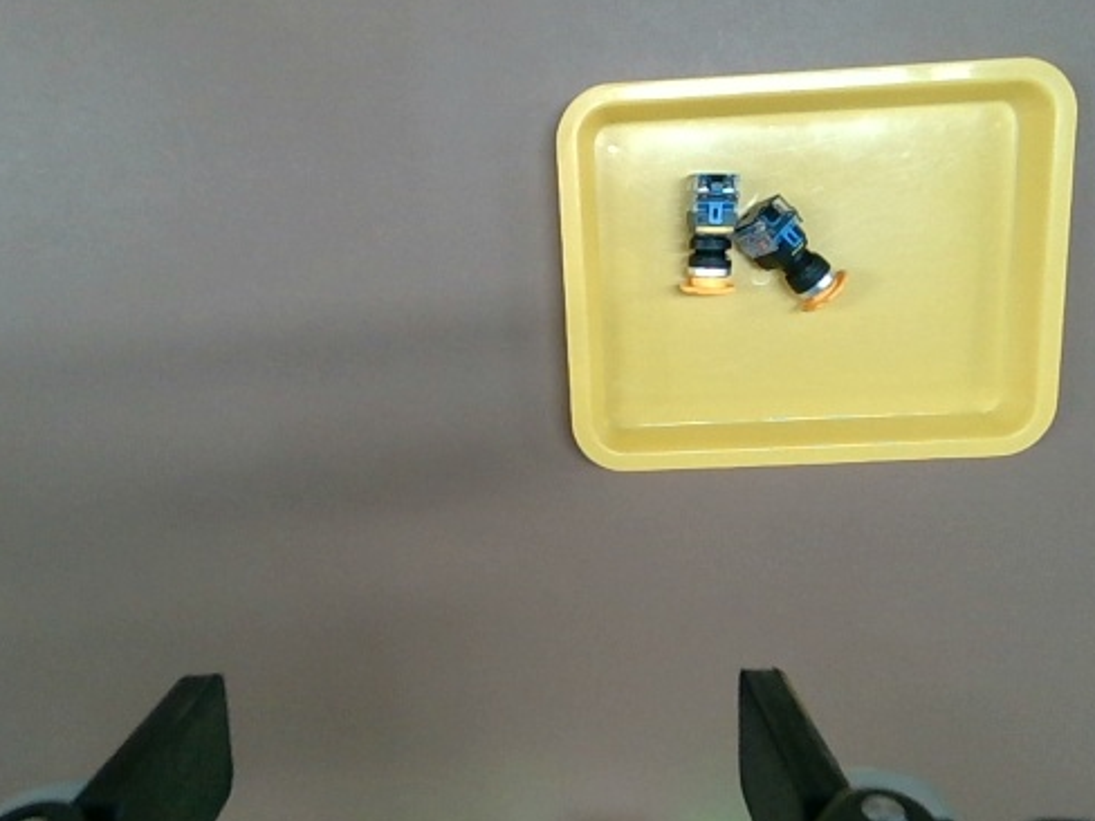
Q1. Give me the width of the yellow tray at (896, 369), please. (Unit: cm) Leave out the unit.
A1. 33.6

Q2. In this picture, how far from the camera is the yellow tray at (896, 369), in cm? Leave out the unit.
A2. 61.7

